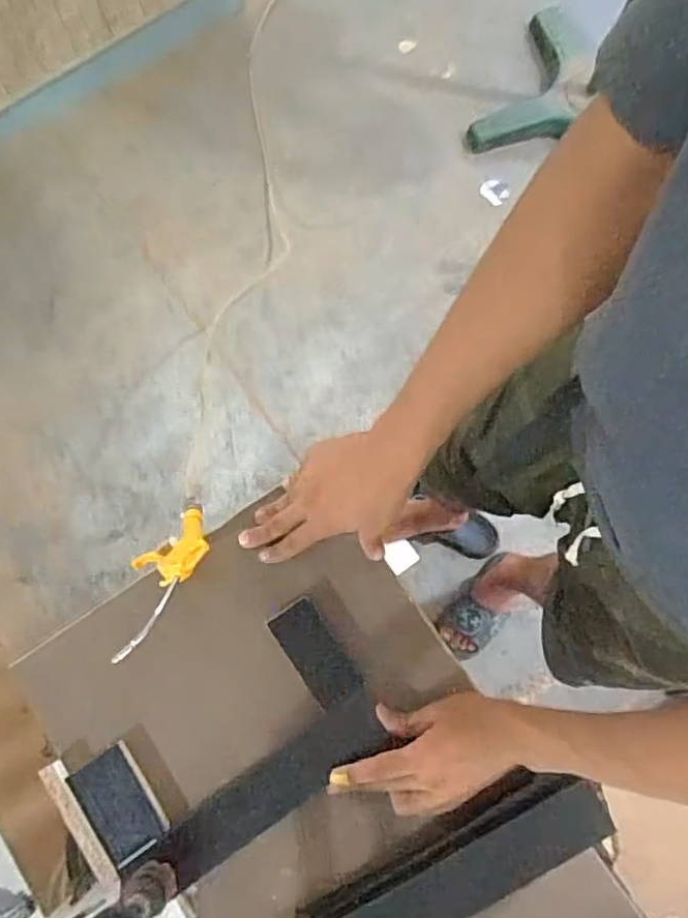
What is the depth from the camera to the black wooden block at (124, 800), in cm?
62.2
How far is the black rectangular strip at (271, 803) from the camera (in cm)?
62.3
